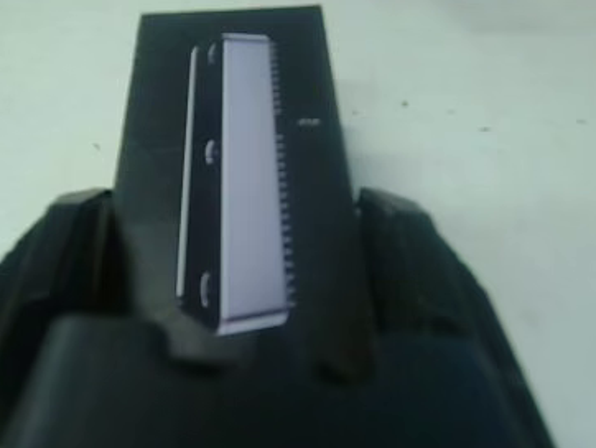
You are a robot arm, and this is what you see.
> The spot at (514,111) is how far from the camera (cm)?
20.9 centimetres
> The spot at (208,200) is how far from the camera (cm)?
10.1 centimetres
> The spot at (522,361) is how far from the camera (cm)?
15.1 centimetres
